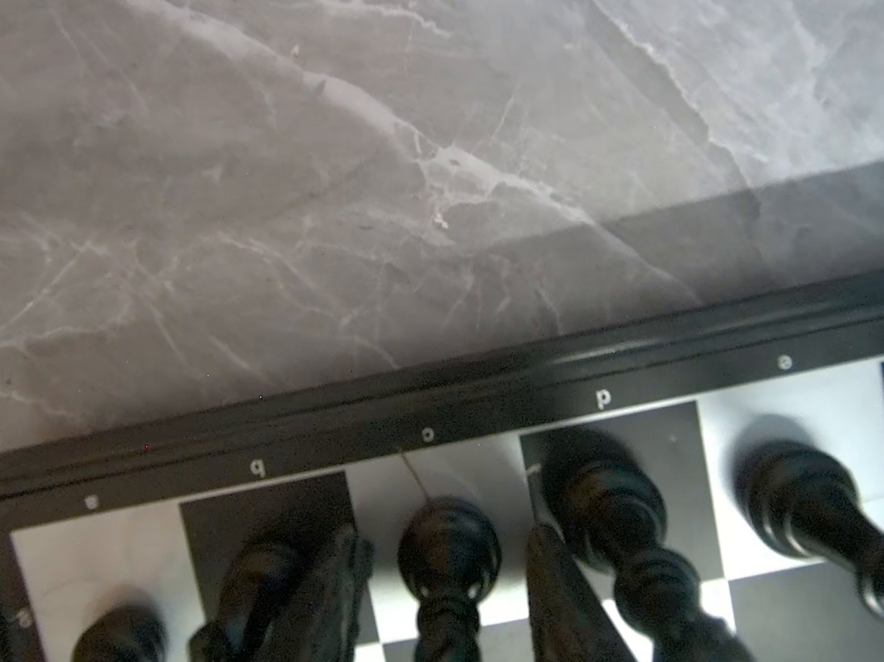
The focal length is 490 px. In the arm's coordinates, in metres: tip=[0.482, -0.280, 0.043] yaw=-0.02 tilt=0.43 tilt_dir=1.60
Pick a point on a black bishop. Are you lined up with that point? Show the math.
Black bishop: pixel (448, 573)
Where the gripper would land: (442, 557)
Offset right in the picture ~ 0.001 m
Offset up in the picture ~ 0.001 m
Picture right, in the arm's axes = (cos(yaw), sin(yaw)) = (cos(-0.02), sin(-0.02)) = (1.000, -0.020)
Picture up, in the arm's axes = (-sin(yaw), cos(yaw)) = (0.020, 1.000)
Move = offset right * picture right + offset up * picture up = 0.001 * (1.000, -0.020) + 0.001 * (0.020, 1.000) = (0.001, 0.001) m
Target = tip + move = (0.482, -0.280) + (0.001, 0.001) = (0.483, -0.279) m
Length of the move = sqrt(0.001**2 + 0.001**2) = 0.001 m
Lined up (within 0.02 m)? 0.001 < 0.02, so yes
